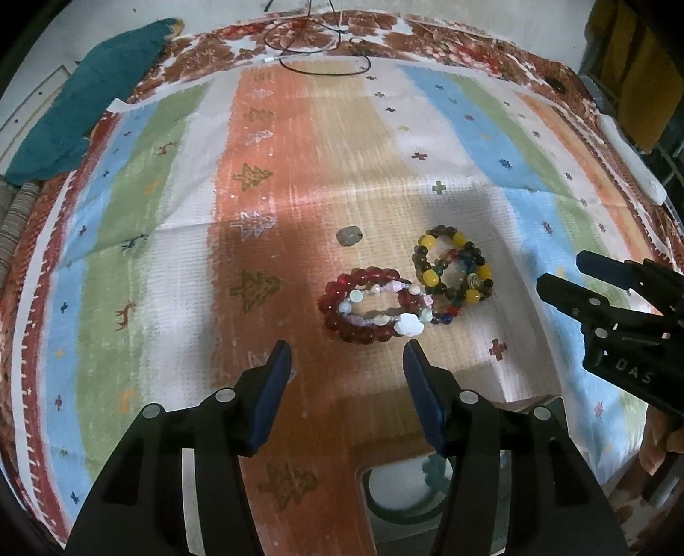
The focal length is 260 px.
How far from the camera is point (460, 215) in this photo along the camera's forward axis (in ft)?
0.80

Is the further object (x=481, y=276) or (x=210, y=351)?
(x=481, y=276)

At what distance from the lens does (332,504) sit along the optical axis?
13.4cm

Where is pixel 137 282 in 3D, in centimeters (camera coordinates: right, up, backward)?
(-19.7, 0.0, -19.1)

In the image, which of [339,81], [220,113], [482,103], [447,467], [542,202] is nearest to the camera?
[447,467]

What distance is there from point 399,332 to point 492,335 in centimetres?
9.1

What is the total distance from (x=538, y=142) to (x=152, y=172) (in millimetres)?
632

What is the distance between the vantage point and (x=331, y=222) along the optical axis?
231 mm

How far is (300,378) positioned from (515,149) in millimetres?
433

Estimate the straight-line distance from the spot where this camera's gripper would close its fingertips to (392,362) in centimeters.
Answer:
7.0

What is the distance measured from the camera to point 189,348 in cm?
17.3

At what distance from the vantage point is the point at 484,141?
311mm

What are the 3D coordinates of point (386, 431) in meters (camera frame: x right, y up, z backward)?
(0.029, -0.107, -0.166)

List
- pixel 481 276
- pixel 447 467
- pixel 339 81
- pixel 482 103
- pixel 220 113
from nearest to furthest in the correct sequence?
pixel 447 467 < pixel 481 276 < pixel 220 113 < pixel 339 81 < pixel 482 103

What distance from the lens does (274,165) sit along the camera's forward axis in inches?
10.07

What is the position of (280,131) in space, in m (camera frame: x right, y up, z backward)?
(-0.082, 0.187, -0.281)

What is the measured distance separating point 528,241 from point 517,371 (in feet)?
0.47

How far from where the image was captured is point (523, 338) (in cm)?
19.7

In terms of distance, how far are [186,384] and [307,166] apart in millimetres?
235

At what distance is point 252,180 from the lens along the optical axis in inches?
9.64

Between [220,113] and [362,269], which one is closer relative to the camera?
[362,269]

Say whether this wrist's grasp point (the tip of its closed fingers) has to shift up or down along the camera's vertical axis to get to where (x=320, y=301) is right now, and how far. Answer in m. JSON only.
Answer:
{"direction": "up", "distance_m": 0.020}

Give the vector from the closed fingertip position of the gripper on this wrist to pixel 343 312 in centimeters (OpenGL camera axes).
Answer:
(-0.2, 1.3, -6.5)

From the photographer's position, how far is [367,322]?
190mm

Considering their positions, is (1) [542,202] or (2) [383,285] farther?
(1) [542,202]

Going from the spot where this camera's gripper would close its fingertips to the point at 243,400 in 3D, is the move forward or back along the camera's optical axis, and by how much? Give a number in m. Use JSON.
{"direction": "back", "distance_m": 0.055}

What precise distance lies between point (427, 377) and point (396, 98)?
1.341 feet
